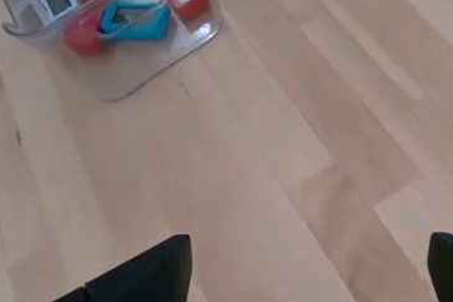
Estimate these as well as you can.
What's the span of the blue clock @ [134, 22] along its longest direction? Report lengths in cm. Just the number. 7.0
How far does the blue clock @ [134, 22] lie from the point of view of this shot? Report lengths in cm. Just the number. 40.8
